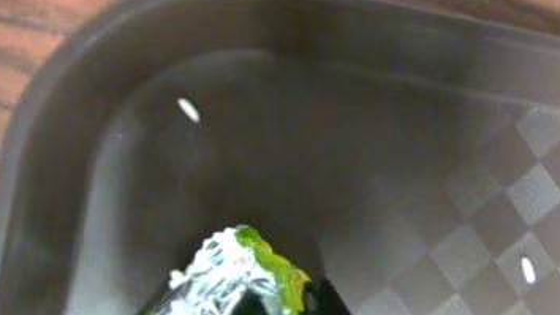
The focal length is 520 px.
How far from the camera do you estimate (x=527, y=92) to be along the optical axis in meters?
0.13

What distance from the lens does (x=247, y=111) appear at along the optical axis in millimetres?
120

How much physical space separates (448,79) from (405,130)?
0.02 m

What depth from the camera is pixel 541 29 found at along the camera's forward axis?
129 mm

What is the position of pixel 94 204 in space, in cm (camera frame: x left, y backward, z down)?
(4.2, -11.7, 1.0)

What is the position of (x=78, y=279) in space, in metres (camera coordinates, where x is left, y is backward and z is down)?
(0.045, -0.117, 0.027)

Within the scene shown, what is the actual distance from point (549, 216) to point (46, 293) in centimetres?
12.2

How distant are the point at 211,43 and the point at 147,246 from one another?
0.158 ft

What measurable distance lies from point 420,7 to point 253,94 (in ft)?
0.15

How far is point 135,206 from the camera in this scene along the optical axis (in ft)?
0.39

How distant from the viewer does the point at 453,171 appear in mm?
126

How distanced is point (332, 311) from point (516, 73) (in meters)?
0.08

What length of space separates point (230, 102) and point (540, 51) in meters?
0.08

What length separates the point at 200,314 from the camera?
108mm

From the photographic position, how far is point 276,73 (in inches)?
4.73

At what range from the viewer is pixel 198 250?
11.9 centimetres

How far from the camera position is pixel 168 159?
11.8cm

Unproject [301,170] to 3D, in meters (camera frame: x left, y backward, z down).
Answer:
(-0.005, -0.122, 0.003)
